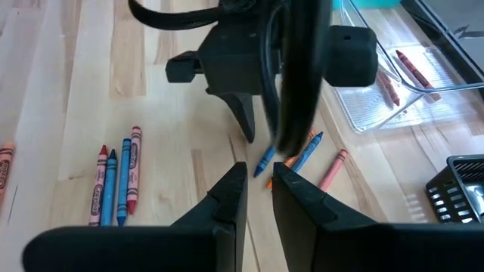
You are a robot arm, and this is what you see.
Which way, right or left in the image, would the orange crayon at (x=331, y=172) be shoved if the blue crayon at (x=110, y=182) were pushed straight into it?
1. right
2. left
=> 1
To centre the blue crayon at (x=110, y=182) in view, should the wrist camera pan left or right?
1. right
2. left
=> 2
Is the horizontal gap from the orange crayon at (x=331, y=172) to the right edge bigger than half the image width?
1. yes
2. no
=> 2
